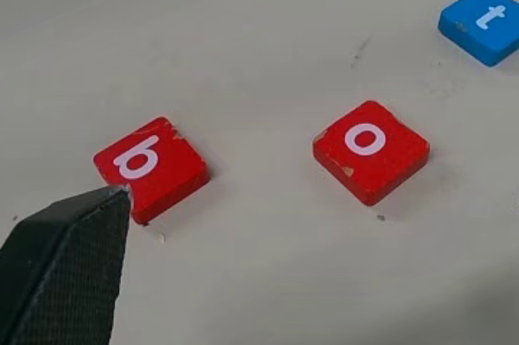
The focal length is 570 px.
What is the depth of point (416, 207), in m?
0.193
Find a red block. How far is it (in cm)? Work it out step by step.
Position in the image: (368, 148)
Edges: (340, 119), (402, 181)
Span in the image = sqrt((402 - 340)^2 + (181 - 119)^2) = 88 px
Real span ≈ 3.0 cm
Depth = focal length * real span / span in the image = 570 * 3.0 / 88 = 19.4 cm
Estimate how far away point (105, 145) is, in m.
0.220
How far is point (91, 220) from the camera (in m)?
0.082
